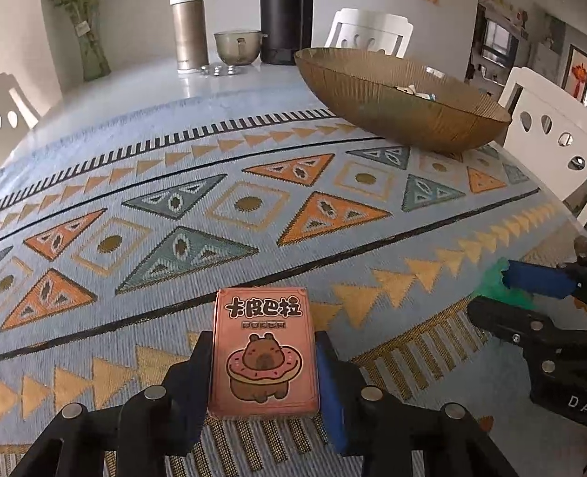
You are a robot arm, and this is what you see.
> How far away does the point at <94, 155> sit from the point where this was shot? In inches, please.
Looks like 9.6 in.
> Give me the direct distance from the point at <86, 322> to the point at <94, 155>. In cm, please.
roughly 21.1 cm
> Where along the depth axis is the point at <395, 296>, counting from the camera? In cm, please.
It's about 14.8 cm away.
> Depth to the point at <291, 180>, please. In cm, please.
About 21.5 cm.
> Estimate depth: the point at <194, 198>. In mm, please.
I'd estimate 195 mm.
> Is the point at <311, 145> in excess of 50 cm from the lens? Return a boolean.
false
